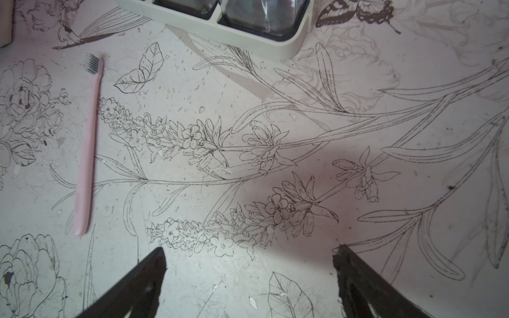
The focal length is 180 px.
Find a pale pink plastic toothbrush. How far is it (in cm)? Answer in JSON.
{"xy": [94, 63], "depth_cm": 19.8}
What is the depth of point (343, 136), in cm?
14.5
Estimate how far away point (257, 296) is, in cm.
14.5
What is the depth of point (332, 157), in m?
0.145
